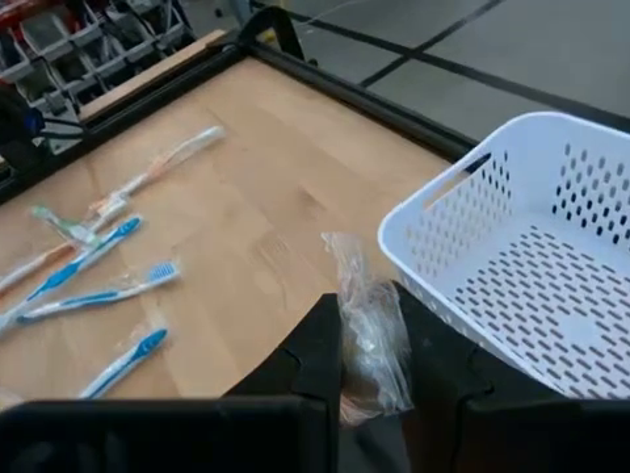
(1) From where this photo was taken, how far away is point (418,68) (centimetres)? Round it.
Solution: Approx. 211 cm
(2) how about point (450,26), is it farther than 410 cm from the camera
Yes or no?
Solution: No
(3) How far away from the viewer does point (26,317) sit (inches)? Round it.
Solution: Approx. 16 in
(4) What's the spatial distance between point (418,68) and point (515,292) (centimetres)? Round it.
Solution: Approx. 206 cm
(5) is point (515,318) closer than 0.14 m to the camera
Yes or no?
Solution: No
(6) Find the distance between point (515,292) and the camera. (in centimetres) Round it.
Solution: Approx. 28 cm
